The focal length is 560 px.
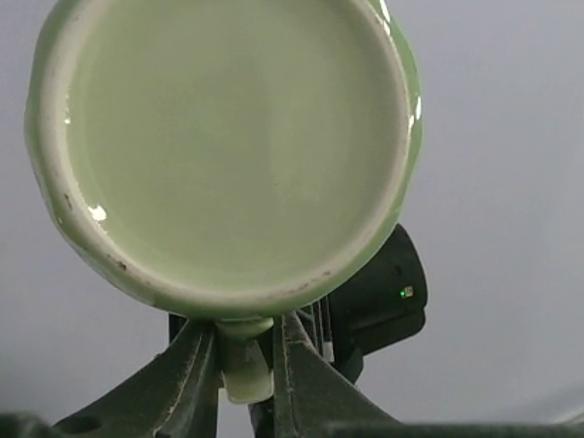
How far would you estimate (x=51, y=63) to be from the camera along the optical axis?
0.100 m

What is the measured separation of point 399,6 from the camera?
2.112 feet

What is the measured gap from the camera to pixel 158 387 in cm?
8.9

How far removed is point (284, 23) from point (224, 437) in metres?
0.749

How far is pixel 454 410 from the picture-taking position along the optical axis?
31.21 inches

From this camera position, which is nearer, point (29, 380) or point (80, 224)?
point (80, 224)

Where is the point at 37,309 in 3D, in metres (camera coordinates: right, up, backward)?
(-0.327, -0.116, -0.694)

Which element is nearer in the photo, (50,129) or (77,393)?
(50,129)

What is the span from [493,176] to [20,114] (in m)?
0.576

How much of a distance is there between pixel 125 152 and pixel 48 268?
2.111 ft

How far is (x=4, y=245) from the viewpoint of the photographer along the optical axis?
26.39 inches

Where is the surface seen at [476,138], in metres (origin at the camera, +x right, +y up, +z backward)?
(0.226, 0.098, -0.694)

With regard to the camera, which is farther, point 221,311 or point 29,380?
point 29,380

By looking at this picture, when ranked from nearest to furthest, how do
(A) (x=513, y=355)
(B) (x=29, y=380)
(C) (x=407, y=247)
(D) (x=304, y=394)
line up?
1. (D) (x=304, y=394)
2. (C) (x=407, y=247)
3. (B) (x=29, y=380)
4. (A) (x=513, y=355)

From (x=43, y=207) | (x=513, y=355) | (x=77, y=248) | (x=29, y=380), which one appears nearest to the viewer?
(x=77, y=248)

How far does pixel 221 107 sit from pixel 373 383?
713 millimetres

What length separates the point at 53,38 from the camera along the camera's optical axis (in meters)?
0.100

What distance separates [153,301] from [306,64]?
55mm

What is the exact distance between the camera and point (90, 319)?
70.6 centimetres

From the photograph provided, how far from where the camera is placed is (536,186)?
71.9 centimetres

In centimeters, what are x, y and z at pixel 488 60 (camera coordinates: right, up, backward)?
(23.1, 18.6, -67.1)

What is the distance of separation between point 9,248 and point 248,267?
65.5cm

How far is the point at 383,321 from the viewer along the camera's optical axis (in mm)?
330
